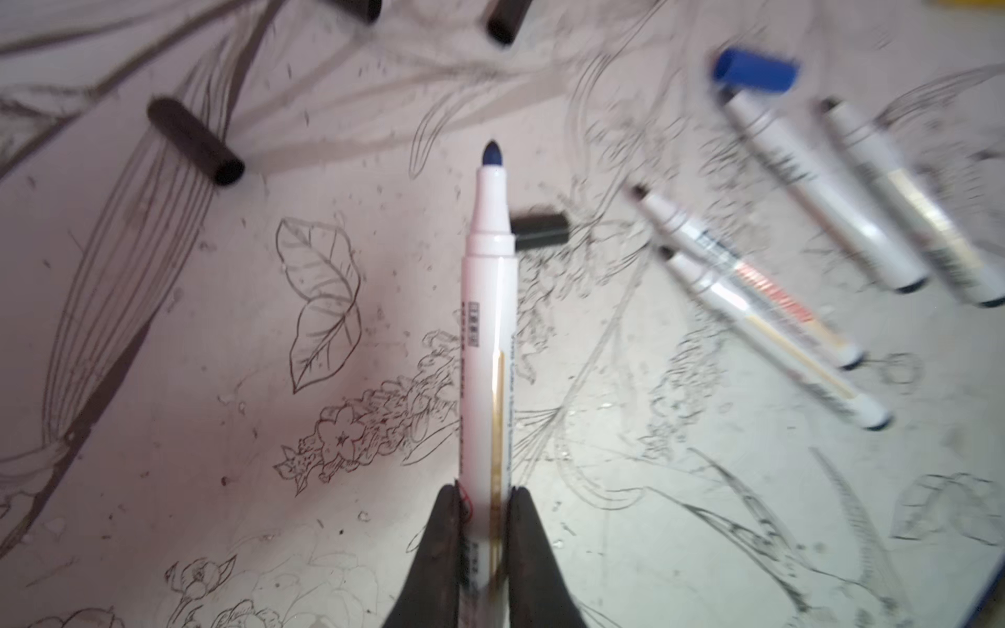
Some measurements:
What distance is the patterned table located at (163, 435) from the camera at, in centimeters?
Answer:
13.7cm
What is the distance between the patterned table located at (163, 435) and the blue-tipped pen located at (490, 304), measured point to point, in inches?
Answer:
5.7in
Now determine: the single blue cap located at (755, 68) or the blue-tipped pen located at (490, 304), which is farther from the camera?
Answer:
the single blue cap
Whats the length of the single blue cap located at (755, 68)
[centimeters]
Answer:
3.9cm
